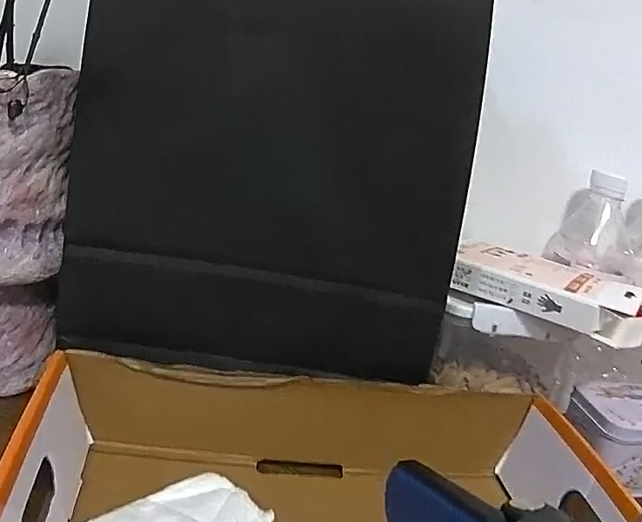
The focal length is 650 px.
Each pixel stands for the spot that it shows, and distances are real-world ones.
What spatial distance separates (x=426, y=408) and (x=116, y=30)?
1.037ft

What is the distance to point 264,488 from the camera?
15.61 inches

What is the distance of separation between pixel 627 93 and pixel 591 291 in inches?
8.27

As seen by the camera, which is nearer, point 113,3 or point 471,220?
point 113,3

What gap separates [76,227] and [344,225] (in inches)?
6.78

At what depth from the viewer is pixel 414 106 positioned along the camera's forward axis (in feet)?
1.29

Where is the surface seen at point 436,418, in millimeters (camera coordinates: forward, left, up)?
(430, -81, -104)

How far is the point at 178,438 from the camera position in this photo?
40.5cm

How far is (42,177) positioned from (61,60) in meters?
0.14

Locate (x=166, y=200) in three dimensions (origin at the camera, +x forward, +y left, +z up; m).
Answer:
(0.402, 0.097, 0.039)

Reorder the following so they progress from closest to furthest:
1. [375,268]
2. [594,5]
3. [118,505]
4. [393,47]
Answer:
[118,505]
[393,47]
[375,268]
[594,5]

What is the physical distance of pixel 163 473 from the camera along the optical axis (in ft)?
1.27

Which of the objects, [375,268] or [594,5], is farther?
[594,5]

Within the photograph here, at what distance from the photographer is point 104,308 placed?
0.41m

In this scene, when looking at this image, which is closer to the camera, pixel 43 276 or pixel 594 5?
pixel 43 276

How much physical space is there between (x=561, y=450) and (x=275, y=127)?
27.7cm

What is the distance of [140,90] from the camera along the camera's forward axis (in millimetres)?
384

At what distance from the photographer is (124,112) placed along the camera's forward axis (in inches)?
15.21

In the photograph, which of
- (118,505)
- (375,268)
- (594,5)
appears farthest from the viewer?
(594,5)

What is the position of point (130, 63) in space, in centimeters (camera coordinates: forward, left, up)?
(37.9, 11.4, 12.5)

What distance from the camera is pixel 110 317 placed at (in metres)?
0.41

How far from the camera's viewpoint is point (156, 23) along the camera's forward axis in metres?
0.38

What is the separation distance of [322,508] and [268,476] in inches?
1.76
